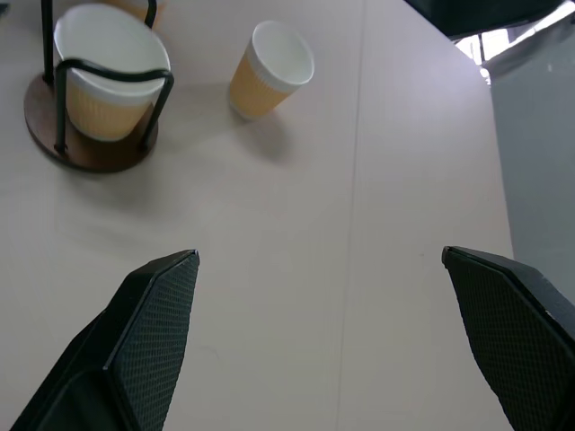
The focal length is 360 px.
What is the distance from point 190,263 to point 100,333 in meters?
0.04

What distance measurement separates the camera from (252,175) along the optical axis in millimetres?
392

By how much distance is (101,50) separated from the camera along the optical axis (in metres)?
0.24

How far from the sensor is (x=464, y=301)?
3.74 inches

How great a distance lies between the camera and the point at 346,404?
14.82 inches

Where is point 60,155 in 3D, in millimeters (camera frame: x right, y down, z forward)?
(-180, -49, 283)

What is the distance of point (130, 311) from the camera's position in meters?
0.07

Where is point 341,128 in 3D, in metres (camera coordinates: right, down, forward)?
(0.083, -0.125, 0.503)

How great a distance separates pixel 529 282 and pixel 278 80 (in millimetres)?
309

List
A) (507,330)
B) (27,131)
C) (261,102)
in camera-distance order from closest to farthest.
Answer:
(507,330) < (27,131) < (261,102)

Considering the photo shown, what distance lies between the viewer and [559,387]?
0.06 metres

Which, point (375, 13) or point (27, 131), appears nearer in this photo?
point (27, 131)

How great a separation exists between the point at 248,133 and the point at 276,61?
3.29 inches

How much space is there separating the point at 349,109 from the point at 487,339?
19.03 inches

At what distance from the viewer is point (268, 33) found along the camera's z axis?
360 mm

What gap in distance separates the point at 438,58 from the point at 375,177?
43.3 cm

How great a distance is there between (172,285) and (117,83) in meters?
0.21

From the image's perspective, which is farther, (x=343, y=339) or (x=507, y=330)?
(x=343, y=339)

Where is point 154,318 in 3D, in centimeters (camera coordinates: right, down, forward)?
(-2.6, 2.1, 7.1)

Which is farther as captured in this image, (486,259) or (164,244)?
(164,244)

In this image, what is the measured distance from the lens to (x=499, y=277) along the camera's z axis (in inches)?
3.01

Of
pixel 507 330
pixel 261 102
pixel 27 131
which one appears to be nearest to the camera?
pixel 507 330

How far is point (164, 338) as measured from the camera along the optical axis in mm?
77
